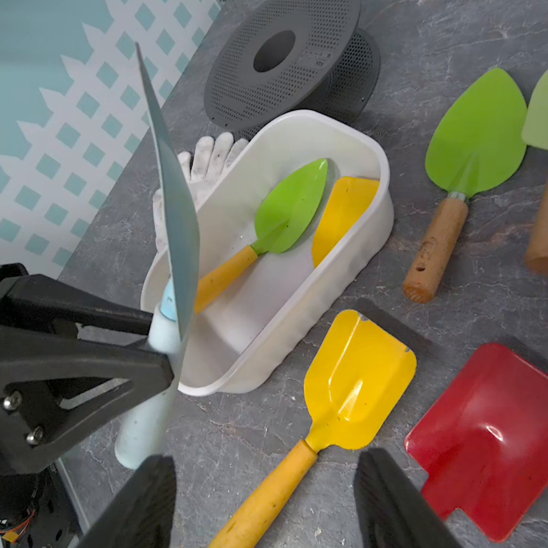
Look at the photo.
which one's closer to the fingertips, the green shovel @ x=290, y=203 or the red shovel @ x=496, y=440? the red shovel
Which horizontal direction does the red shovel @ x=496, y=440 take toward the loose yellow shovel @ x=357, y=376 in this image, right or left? left
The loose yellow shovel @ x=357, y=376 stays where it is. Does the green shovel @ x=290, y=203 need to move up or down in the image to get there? down
